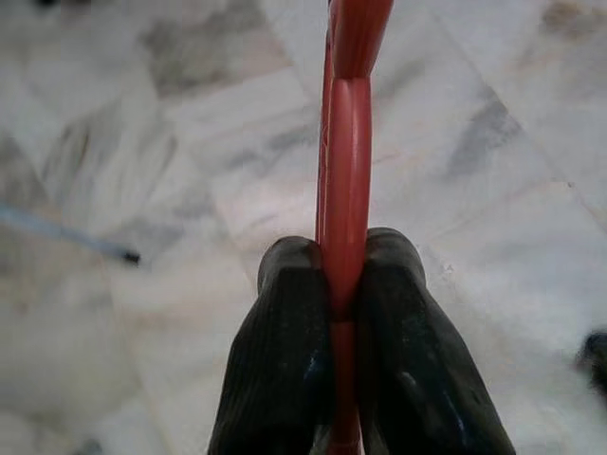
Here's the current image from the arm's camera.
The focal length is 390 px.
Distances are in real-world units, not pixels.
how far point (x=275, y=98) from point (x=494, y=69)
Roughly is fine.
18 inches
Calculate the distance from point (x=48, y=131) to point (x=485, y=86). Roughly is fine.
39 inches
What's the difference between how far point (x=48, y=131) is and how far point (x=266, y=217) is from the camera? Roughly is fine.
6 inches
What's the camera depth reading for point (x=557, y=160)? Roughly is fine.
28 inches
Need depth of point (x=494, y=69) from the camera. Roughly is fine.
31 inches
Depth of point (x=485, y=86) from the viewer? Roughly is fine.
31 inches
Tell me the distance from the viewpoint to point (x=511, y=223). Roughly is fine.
27 inches
